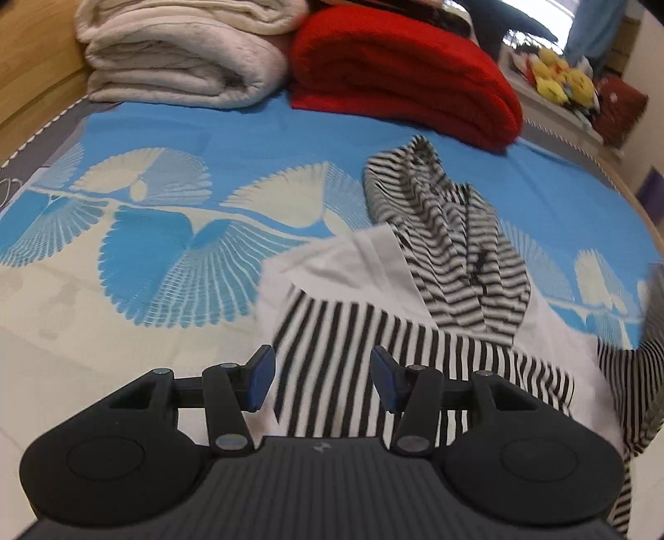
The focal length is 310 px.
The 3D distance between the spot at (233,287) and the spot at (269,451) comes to 273 mm.
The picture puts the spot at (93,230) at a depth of 328 mm.
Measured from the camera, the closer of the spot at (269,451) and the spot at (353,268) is the spot at (269,451).
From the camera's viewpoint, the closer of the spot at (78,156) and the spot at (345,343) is the spot at (345,343).
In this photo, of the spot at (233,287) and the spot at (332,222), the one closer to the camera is the spot at (233,287).
